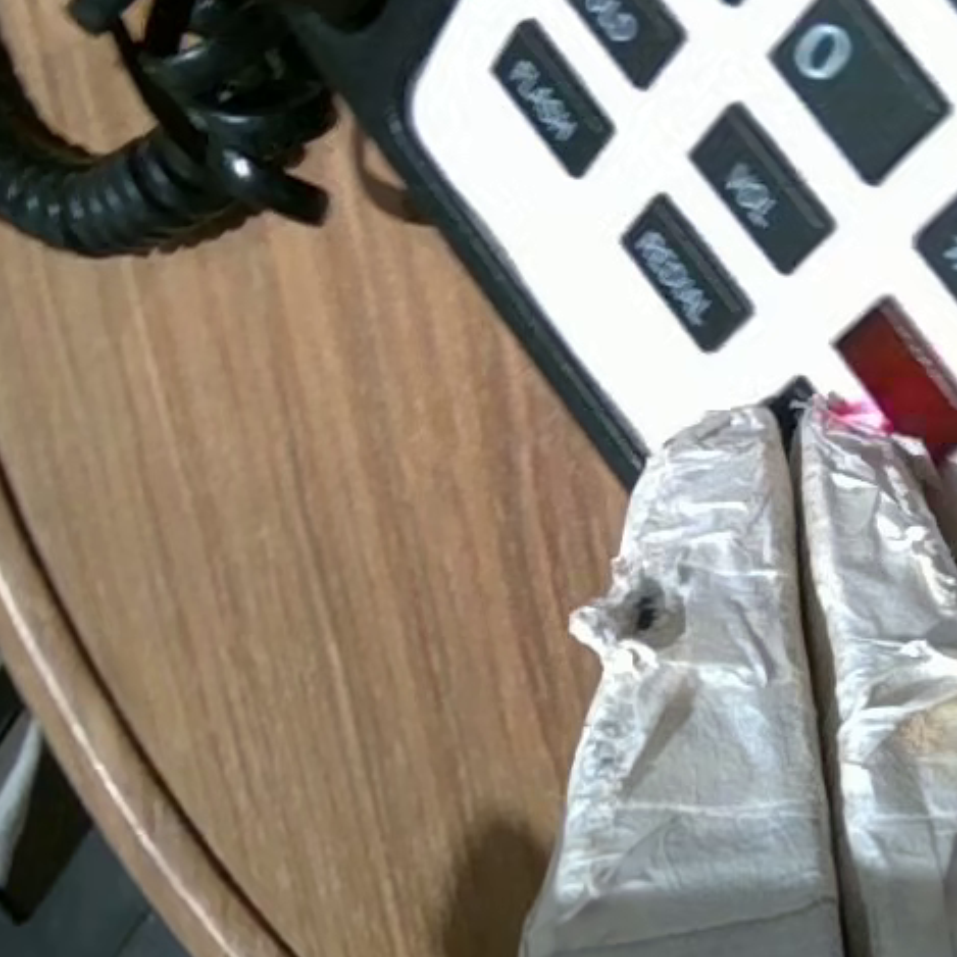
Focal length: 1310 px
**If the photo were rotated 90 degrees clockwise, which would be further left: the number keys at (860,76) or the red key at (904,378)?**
the red key

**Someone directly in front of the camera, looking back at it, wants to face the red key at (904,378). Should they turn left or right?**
left

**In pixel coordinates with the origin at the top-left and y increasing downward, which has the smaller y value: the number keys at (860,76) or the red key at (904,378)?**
the number keys

